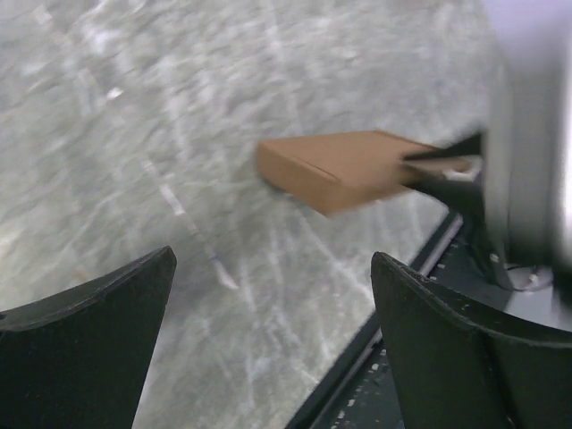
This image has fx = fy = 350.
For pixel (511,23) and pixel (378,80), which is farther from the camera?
Pixel (511,23)
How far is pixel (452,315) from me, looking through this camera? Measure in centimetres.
Approximately 8.1 cm
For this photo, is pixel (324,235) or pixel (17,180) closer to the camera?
Pixel (17,180)
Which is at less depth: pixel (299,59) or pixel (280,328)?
Pixel (280,328)
